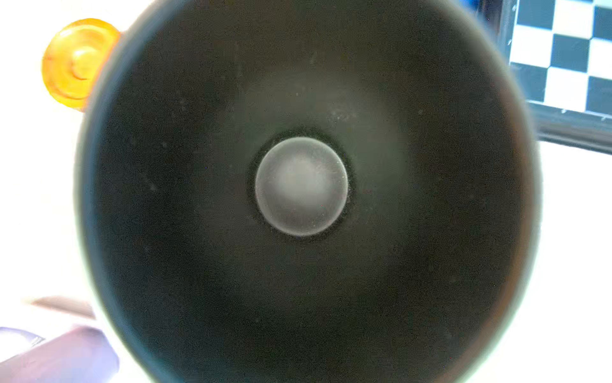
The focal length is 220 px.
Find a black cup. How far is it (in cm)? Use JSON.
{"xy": [304, 325], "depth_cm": 7.9}
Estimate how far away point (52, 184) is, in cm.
25.7
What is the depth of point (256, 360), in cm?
6.0
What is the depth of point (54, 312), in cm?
23.1
